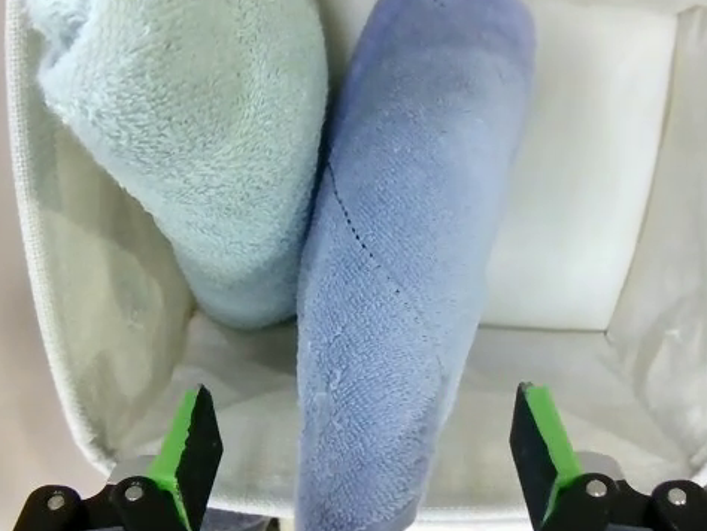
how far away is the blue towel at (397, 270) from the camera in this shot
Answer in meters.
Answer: 0.160
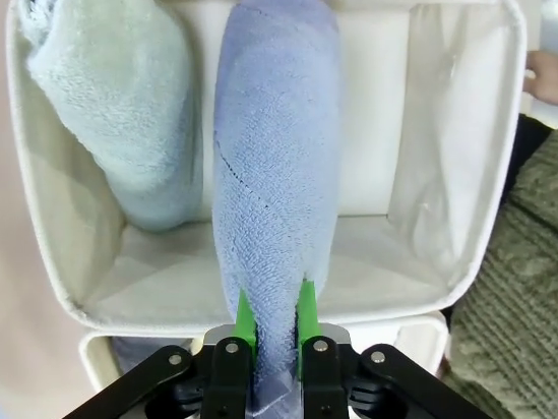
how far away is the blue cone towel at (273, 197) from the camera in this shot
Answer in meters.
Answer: 0.137
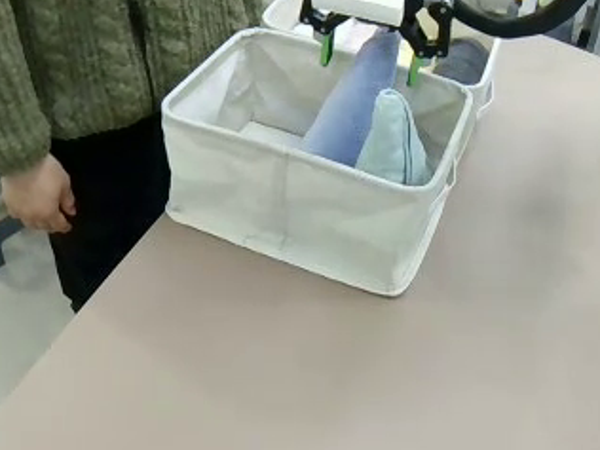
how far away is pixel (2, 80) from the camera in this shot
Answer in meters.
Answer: 0.673
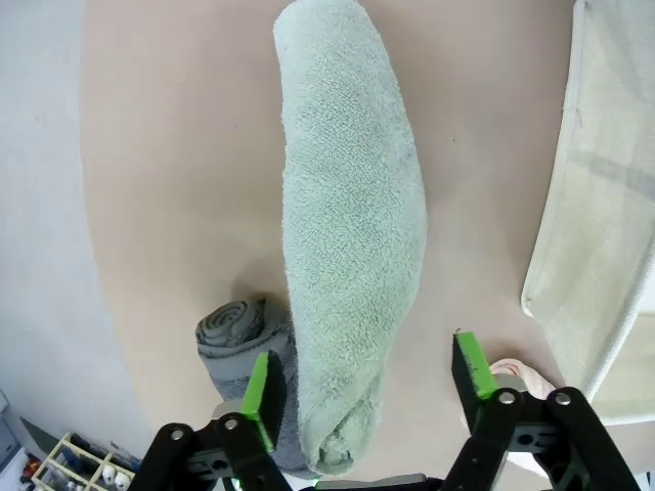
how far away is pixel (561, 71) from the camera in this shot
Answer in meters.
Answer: 0.214
